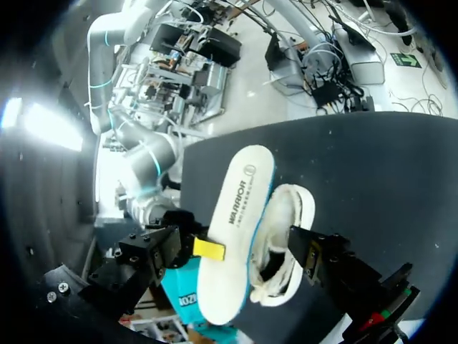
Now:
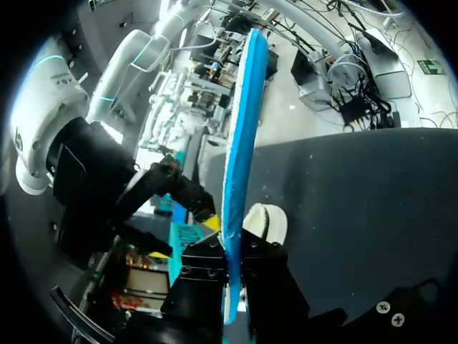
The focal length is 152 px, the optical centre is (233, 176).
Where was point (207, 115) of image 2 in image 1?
[166, 107]
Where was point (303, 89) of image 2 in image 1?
[275, 74]
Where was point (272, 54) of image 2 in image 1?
[235, 42]
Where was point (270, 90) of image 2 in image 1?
[233, 78]
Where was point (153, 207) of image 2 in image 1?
[122, 211]
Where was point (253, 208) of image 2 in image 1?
[278, 191]
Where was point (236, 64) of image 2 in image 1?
[199, 52]
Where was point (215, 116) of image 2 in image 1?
[174, 108]
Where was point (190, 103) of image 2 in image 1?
[147, 97]
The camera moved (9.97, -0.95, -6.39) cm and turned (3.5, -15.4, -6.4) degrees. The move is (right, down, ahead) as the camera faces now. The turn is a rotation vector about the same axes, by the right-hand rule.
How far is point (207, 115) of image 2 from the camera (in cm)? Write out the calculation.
Match in image 1: (166, 107)
Lens distortion: too large to triangulate
Depth ~ 326.0 cm
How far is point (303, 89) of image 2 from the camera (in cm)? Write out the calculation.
Match in image 1: (275, 74)
Lens distortion: too large to triangulate
Depth ~ 81.2 cm
